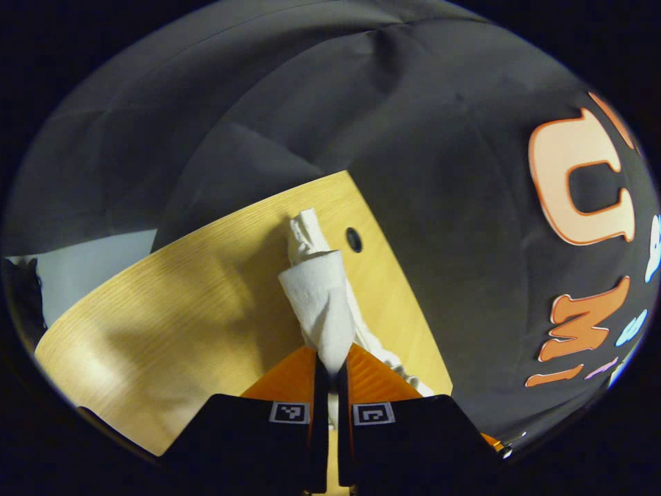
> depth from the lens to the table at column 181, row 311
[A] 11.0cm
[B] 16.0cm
[B] 16.0cm
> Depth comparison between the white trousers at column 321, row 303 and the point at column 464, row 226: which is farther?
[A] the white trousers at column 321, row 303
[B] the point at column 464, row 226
[B] the point at column 464, row 226
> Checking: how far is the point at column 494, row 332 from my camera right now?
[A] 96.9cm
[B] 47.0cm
[B] 47.0cm
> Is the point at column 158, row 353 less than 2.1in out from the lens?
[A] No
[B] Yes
[A] No
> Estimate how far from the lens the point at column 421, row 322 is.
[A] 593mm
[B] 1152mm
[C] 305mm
[A] 593mm
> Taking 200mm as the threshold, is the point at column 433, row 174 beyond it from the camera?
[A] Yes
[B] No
[A] Yes
